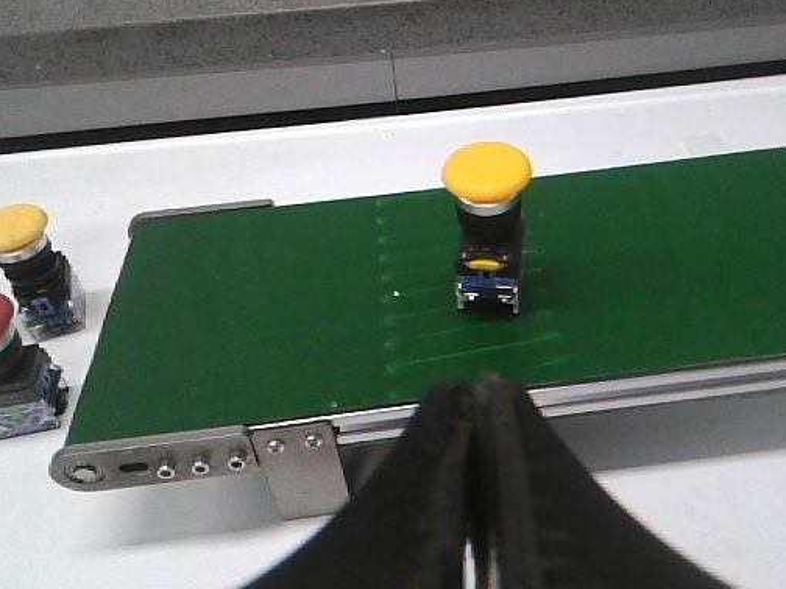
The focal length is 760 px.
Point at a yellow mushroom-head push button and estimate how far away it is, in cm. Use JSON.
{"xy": [487, 175], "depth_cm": 32.2}
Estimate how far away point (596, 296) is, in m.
0.36
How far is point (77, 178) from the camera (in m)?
0.57
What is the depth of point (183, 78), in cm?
58.2
